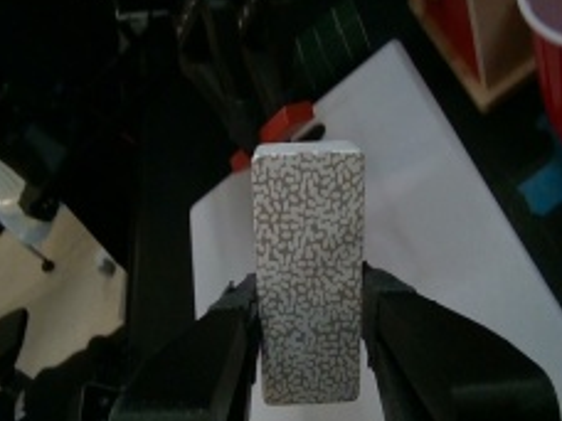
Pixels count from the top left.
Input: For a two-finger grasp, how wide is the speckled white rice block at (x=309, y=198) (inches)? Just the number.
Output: 1.3
